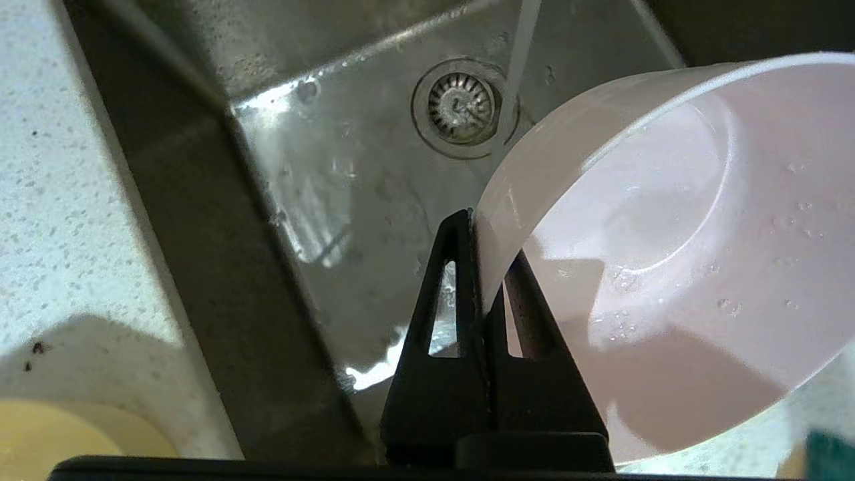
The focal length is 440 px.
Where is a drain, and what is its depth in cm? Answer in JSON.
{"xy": [455, 105], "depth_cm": 48.3}
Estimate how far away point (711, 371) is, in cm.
16.1
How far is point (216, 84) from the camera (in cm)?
42.9
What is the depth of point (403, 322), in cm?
44.1
